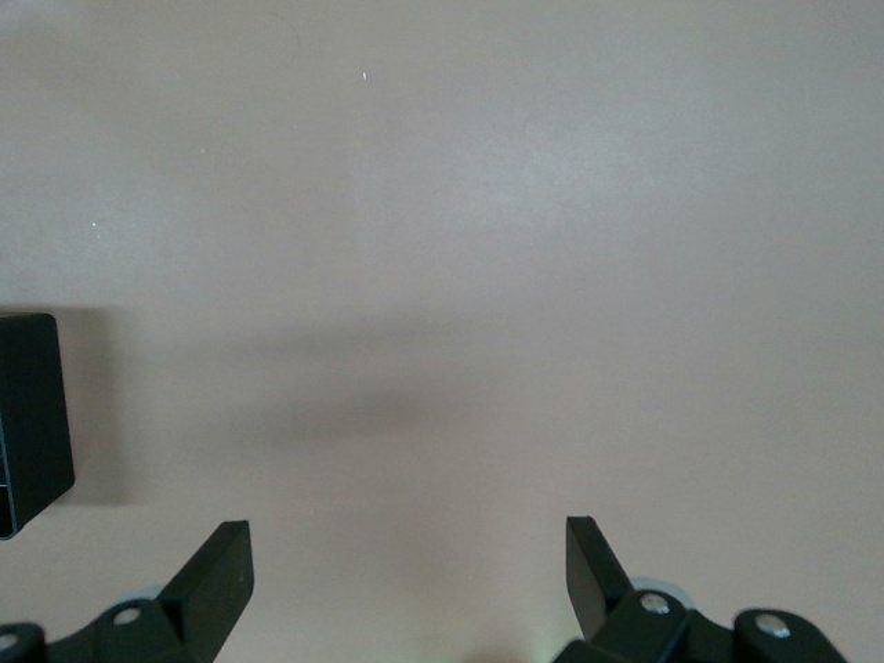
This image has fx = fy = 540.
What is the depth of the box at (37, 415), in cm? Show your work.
Actual size ≈ 22.4 cm
Edge pixels: (37, 312), (37, 514)
Apparent size = 514 - 312 = 202 px
Depth = focal length * actual size / apparent size = 540 * 22.4 / 202 = 59.9 cm
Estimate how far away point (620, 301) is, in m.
0.60
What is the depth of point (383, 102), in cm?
57.2
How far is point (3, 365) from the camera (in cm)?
53.7
